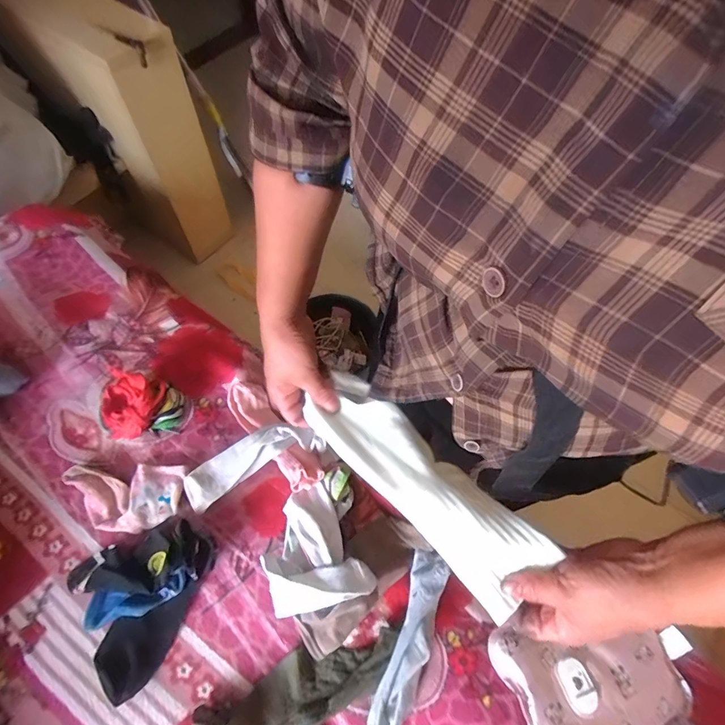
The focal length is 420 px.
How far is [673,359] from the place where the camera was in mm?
145

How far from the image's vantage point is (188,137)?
48.80 inches

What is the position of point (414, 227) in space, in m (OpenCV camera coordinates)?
(0.024, -0.061, 0.190)

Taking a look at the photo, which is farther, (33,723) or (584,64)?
(33,723)

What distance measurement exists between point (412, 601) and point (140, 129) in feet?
4.066

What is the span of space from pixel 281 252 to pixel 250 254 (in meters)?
1.327

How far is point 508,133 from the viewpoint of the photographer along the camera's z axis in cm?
15.3

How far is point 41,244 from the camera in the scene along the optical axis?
82.9 centimetres

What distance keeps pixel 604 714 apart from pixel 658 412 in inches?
23.16

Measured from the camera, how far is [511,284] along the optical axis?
165 millimetres

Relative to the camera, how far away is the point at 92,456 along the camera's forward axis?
0.655m

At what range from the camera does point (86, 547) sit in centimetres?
60.2

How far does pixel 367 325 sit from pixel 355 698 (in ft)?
2.788

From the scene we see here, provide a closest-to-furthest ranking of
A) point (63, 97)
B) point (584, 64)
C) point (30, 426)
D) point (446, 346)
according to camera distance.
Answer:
point (584, 64), point (446, 346), point (30, 426), point (63, 97)

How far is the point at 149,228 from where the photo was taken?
1.387 metres

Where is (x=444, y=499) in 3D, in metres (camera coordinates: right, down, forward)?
(0.072, 0.120, 0.366)

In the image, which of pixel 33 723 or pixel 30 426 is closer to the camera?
pixel 33 723

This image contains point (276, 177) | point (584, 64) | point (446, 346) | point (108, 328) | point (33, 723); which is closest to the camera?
point (584, 64)

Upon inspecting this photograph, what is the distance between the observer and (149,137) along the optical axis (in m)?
1.120

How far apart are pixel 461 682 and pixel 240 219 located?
4.879 ft

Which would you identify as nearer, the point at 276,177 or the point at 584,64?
the point at 584,64

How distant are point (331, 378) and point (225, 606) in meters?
0.391

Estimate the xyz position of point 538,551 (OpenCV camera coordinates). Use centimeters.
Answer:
(14.1, 15.1, 33.5)
